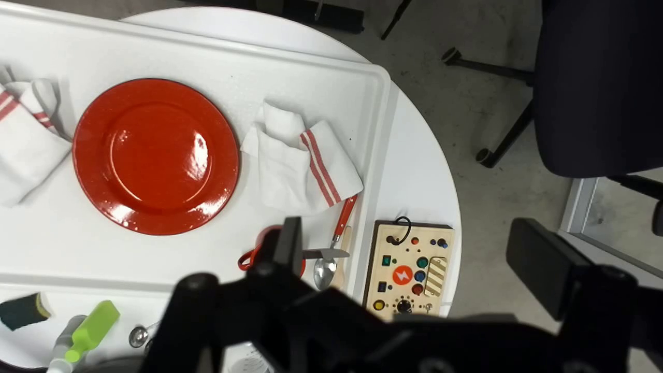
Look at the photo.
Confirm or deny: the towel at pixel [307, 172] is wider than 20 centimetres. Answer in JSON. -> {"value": false}
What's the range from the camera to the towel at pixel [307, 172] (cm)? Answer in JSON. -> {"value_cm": 59.9}
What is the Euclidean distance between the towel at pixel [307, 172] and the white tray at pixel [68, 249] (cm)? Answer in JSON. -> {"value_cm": 43.4}
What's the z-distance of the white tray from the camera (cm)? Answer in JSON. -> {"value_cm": 65.0}
